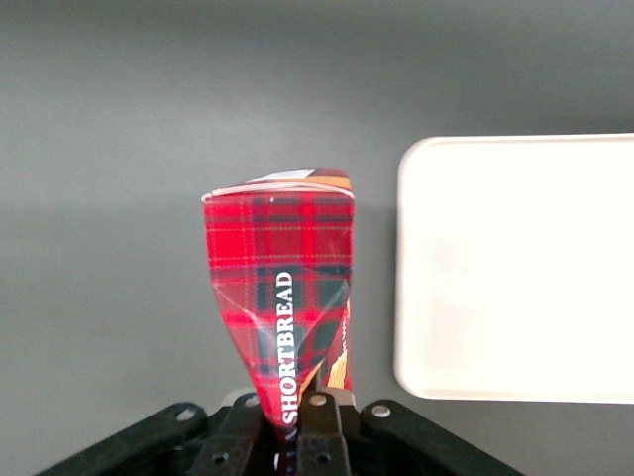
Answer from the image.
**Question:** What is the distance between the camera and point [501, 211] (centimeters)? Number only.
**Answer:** 36.7

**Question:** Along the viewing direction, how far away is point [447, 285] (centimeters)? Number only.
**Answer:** 38.3

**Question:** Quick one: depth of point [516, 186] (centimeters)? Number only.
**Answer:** 36.2

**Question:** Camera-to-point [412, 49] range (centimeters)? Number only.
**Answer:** 35.3

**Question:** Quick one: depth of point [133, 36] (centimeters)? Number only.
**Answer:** 37.0

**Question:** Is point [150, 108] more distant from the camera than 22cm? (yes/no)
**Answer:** yes

